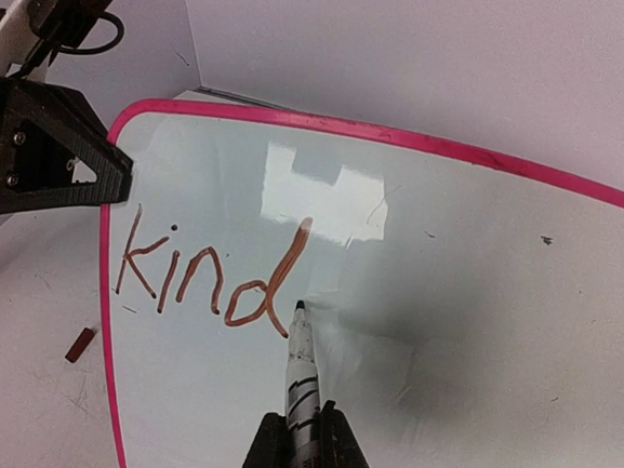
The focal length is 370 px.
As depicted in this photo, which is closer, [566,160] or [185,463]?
[185,463]

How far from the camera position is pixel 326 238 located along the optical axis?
0.135 m

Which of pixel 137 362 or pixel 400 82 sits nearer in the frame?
pixel 137 362

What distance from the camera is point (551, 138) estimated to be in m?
0.439

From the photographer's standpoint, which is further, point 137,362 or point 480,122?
point 480,122

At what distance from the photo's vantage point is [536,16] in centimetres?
34.8

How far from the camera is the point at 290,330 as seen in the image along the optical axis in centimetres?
13.6

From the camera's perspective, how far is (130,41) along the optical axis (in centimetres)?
58.8

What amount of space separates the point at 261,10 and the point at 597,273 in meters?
0.652

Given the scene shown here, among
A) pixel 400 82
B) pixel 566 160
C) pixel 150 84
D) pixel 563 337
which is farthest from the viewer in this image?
pixel 150 84

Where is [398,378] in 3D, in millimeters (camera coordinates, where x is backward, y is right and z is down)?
(-139, 35, 58)

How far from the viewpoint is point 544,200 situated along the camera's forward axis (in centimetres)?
11.2

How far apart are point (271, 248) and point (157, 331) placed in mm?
76

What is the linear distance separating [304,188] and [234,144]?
1.27 inches

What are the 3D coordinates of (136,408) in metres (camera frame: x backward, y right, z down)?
(-0.181, -0.100, 0.100)

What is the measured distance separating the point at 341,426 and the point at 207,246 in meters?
0.094

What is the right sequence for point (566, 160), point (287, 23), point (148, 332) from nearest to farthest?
point (148, 332), point (566, 160), point (287, 23)

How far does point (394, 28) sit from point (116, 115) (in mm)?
529

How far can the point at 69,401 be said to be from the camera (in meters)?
0.290

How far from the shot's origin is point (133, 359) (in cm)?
17.3

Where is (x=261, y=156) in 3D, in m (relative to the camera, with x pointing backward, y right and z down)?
(-0.135, -0.019, -0.029)

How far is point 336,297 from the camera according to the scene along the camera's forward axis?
0.455 ft

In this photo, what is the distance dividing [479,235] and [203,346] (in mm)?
125
